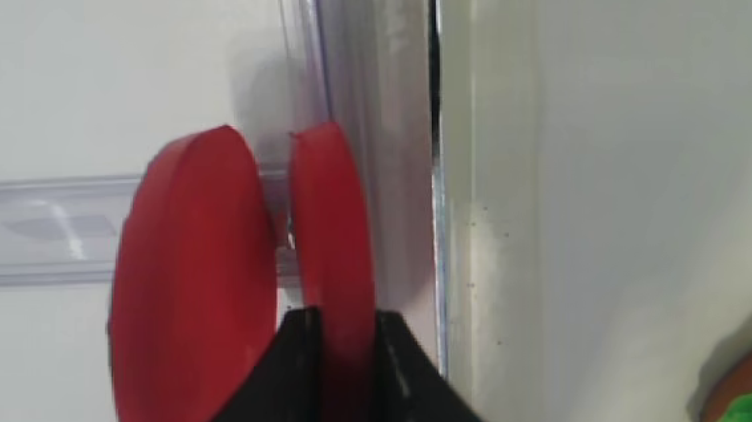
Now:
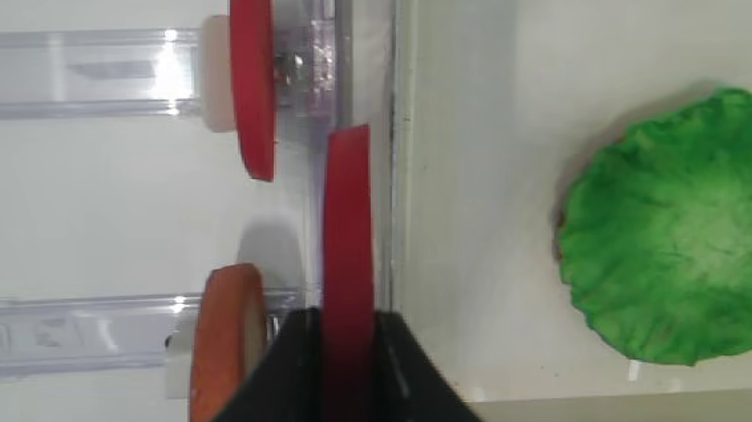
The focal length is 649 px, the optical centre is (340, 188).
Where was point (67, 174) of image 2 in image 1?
[34, 342]
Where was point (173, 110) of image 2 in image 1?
hidden
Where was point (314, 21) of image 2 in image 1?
hidden
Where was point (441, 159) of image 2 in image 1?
[526, 332]
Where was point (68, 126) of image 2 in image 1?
[25, 291]
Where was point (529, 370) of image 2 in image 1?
out of view
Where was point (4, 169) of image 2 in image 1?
out of view
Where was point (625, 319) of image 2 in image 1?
out of view
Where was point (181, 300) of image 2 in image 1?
out of view
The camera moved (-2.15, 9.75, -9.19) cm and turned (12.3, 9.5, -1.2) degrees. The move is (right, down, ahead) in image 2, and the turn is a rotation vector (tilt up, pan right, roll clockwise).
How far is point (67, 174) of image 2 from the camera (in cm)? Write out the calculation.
Same point in image 1: (34, 342)
Lens distortion: small
Without the rotation = (34, 342) rotated by (-12.3, -9.5, 1.2) degrees = (-150, 517)
Shift in y = 517 - 174 = 343 px
Pixels from centre = 517 - 188 = 329 px
Depth = (focal length * move down - pixels from centre * move ahead) / shift = (649 * 9.75 - 329 * (-9.19)) / 343 = (6327.75 - (-3023.51)) / 343 = 9351.26 / 343 = 27.3 cm
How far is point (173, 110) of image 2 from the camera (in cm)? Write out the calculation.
Same point in image 1: hidden, so can't triangulate
Depth by eye ≈ 27.0 cm
